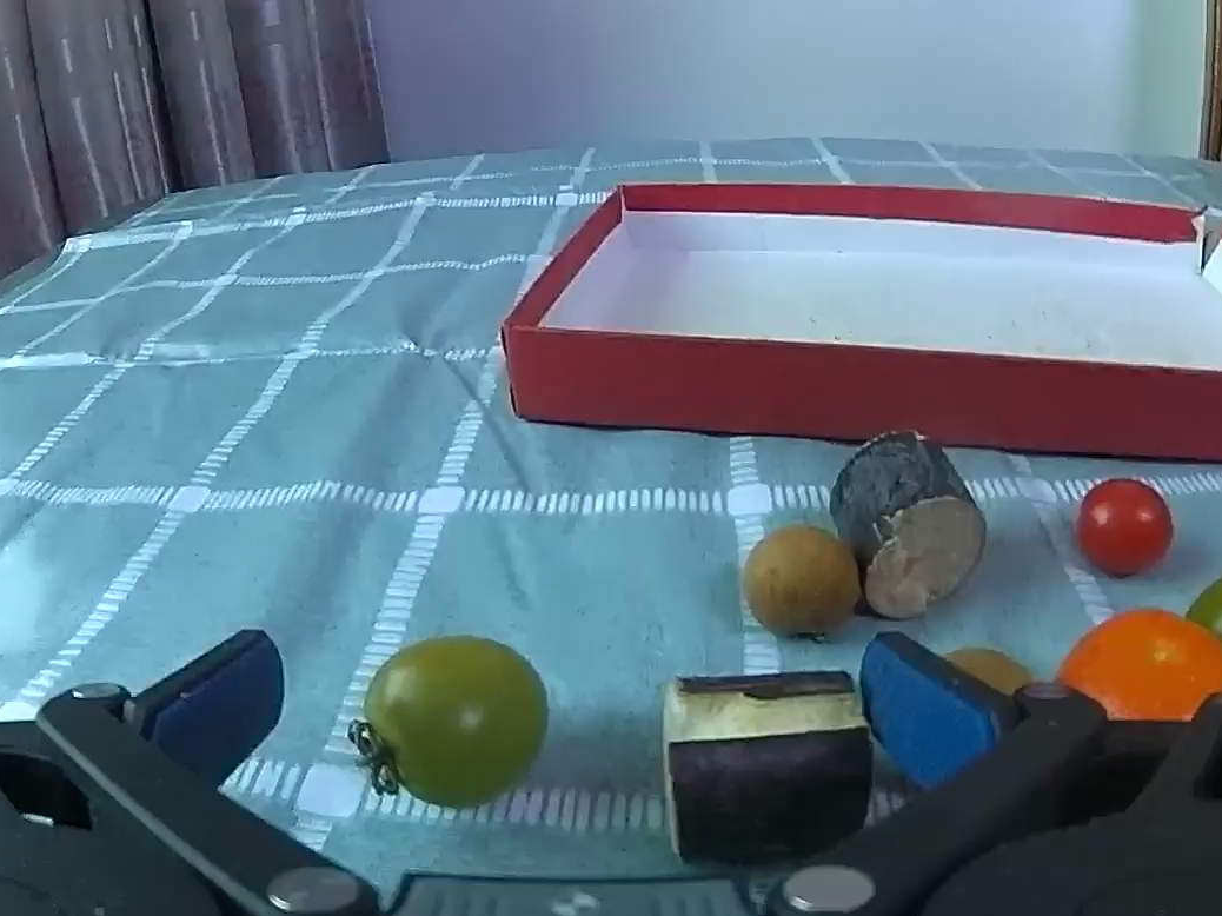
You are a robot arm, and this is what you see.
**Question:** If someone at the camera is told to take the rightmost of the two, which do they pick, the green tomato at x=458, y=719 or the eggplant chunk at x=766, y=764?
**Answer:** The eggplant chunk.

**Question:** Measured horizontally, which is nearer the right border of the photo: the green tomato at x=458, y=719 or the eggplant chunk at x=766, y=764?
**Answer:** The eggplant chunk.

